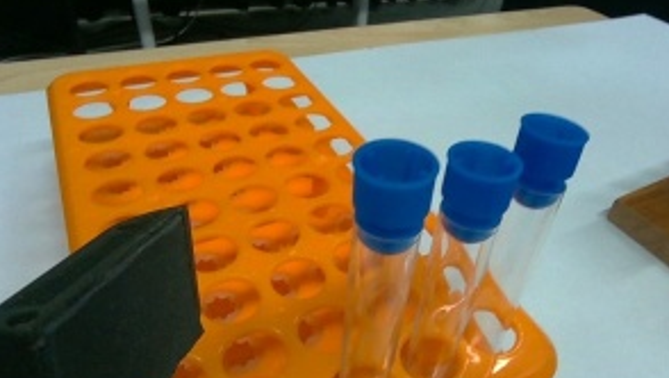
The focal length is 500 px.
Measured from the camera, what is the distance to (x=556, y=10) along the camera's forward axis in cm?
64.4

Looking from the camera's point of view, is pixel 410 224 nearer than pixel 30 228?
Yes

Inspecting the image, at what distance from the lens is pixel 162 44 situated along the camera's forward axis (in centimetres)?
187.9

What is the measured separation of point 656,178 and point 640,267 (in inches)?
3.81

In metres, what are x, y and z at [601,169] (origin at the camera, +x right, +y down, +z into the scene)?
(0.179, -0.013, 0.312)

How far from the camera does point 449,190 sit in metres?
0.10

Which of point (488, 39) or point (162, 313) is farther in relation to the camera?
point (488, 39)

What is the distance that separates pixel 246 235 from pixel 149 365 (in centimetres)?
10.7

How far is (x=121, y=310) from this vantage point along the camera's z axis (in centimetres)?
6.8

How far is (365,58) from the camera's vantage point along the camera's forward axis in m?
0.43

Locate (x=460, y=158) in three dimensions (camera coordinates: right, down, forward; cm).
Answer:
(2.8, -0.7, 10.6)

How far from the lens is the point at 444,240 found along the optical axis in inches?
4.48

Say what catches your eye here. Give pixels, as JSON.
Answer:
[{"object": "orange rack", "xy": [192, 196]}]

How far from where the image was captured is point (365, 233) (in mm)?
97

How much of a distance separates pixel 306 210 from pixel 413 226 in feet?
0.33

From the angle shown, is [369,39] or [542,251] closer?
[542,251]

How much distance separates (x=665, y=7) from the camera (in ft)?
3.28

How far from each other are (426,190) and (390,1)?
8.245 ft
